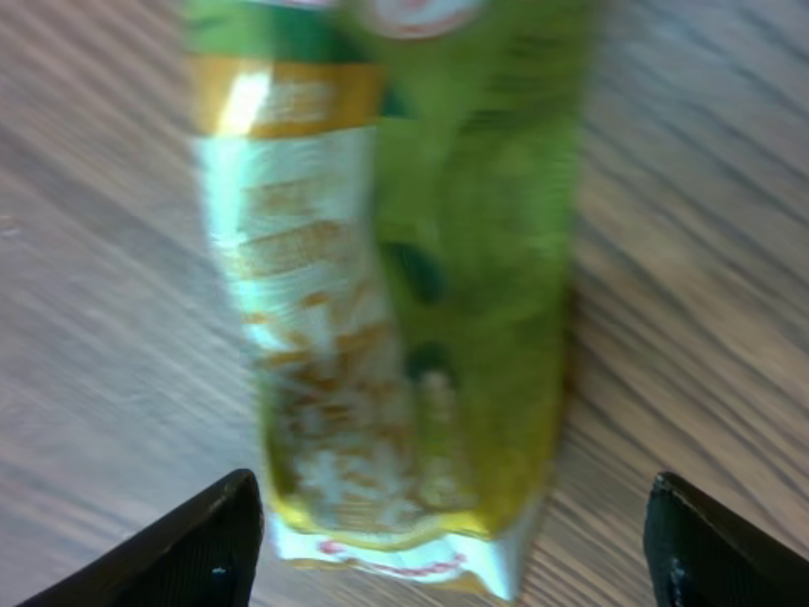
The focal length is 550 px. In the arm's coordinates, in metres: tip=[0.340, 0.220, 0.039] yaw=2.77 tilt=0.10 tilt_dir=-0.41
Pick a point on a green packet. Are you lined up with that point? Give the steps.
Green packet: at (390, 107)
Going straight down, the gripper lands at: (460, 424)
Offset right in the picture ≈ -0.015 m
Offset up in the picture ≈ 0.062 m
Picture right, in the arm's axes = (cos(yaw), sin(yaw)) = (cos(2.77), sin(2.77)) = (-0.932, 0.363)
Picture up, in the arm's axes = (-sin(yaw), cos(yaw)) = (-0.363, -0.932)
Move = offset right × picture right + offset up × picture up = -0.015 × (-0.932, 0.363) + 0.062 × (-0.363, -0.932) = (-0.009, -0.063) m
Target = tip + move = (0.340, 0.220) + (-0.009, -0.063) = (0.331, 0.157) m
Length of the move = √((-0.009)² + (-0.063)²) = 0.064 m
Lined up (within 0.02 m)? 0.064 ≥ 0.02, so no
